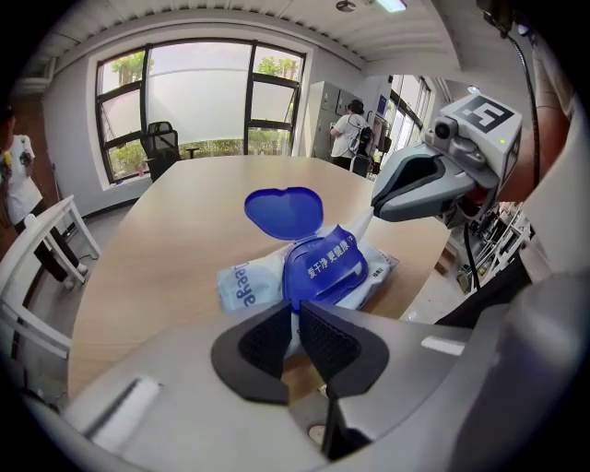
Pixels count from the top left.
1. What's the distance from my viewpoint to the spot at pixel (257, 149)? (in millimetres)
2545 millimetres
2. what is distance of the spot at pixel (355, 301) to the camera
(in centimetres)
12.9 centimetres
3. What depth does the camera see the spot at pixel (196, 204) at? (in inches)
11.4 inches
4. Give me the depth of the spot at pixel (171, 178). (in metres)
0.407 metres
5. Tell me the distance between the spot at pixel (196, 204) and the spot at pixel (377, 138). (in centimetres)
381.7 centimetres
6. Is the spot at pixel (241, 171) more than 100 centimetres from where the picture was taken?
no
